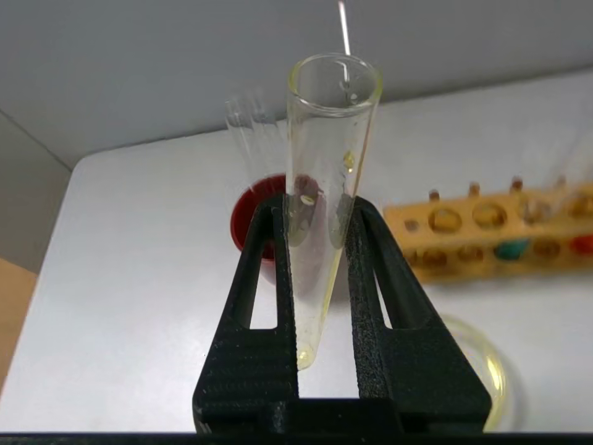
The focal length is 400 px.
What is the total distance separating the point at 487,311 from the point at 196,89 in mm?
379

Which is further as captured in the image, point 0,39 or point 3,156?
point 3,156

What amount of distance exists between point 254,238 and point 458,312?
0.29m

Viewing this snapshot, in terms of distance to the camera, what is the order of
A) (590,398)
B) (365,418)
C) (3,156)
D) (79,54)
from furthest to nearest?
(3,156)
(79,54)
(590,398)
(365,418)

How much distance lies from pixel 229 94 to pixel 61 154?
275 mm

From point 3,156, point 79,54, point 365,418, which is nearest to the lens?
point 365,418

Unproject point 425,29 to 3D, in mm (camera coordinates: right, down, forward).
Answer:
(129, -193, 400)

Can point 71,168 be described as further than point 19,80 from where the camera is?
Yes

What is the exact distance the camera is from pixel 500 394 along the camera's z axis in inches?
12.27

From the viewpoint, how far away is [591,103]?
1.358 feet

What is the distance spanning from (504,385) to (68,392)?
398 mm

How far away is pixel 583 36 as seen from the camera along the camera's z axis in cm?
41.0

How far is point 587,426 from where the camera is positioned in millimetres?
292

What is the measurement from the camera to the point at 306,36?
0.40m

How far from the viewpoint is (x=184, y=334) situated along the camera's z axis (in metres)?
0.39

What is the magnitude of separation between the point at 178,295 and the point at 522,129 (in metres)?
0.40

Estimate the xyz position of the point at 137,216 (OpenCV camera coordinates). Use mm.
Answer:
(-193, -7, 476)

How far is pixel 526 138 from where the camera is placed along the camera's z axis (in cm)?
41.1

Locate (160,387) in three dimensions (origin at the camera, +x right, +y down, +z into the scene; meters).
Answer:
(-0.129, 0.155, 0.370)

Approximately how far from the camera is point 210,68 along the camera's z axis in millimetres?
433

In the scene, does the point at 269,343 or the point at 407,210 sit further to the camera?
the point at 407,210

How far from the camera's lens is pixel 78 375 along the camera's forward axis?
39.4cm

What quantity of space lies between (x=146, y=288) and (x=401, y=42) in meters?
0.38
